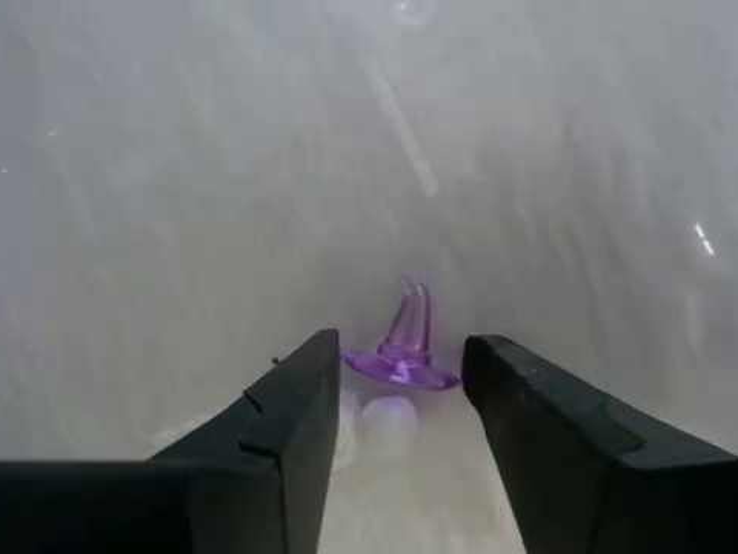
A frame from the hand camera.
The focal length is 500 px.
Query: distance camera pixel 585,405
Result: ~2.9 inches
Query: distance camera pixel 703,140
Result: ~3.2 inches
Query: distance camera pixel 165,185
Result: ~4.4 inches
